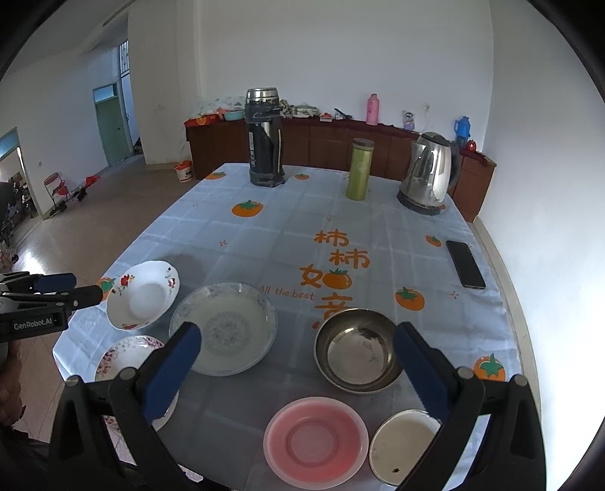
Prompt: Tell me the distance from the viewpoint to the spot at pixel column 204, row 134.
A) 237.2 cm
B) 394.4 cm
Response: A)

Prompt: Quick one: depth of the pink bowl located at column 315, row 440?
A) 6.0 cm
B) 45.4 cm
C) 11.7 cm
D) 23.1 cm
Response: D)

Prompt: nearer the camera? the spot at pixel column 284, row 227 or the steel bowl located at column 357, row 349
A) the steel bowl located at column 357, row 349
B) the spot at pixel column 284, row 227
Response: A)

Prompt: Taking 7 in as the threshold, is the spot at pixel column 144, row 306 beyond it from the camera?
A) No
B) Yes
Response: B)

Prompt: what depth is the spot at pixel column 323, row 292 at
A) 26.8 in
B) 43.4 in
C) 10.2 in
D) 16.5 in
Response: D)

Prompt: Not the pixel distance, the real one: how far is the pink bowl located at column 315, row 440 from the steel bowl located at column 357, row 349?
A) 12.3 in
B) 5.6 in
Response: B)

